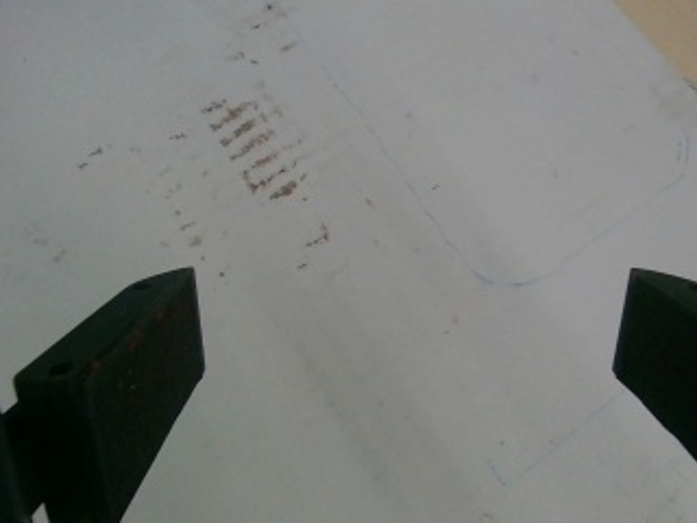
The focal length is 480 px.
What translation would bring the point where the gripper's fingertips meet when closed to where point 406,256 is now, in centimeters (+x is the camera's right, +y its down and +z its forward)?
(1.9, -0.9, 14.4)

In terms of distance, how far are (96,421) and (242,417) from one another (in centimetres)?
17.4

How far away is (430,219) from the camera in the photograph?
0.26 meters

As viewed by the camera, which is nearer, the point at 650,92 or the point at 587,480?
the point at 587,480

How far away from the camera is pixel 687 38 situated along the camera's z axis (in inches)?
13.07

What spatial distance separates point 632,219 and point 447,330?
134mm

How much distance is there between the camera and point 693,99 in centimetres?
30.1

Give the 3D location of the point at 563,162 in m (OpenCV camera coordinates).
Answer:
(0.129, -0.060, 0.280)

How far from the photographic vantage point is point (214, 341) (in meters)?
0.24

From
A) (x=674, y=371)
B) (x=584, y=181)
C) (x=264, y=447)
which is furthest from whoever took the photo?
(x=584, y=181)

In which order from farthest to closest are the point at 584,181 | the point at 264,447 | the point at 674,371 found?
1. the point at 584,181
2. the point at 264,447
3. the point at 674,371

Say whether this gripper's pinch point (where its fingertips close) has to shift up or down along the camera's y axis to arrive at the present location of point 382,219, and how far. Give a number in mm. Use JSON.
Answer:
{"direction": "up", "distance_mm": 30}

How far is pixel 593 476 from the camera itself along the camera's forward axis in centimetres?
23.1

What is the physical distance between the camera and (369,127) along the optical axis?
277 mm

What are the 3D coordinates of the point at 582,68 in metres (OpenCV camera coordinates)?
(0.152, -0.125, 0.301)

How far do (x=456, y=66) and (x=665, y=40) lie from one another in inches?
6.53

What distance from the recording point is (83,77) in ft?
0.90

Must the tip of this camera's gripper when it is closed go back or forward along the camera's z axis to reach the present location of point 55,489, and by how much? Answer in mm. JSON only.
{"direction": "back", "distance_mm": 48}

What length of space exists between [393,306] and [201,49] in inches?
7.47

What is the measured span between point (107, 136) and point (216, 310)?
117 millimetres

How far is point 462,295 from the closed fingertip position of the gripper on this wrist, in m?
0.15

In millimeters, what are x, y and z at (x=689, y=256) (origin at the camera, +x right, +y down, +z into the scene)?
(200, -3, 269)

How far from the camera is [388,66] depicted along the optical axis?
290 millimetres

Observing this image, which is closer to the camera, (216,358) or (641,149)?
(216,358)

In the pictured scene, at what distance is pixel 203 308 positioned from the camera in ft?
0.79

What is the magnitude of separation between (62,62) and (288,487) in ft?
0.86

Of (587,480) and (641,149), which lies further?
(641,149)
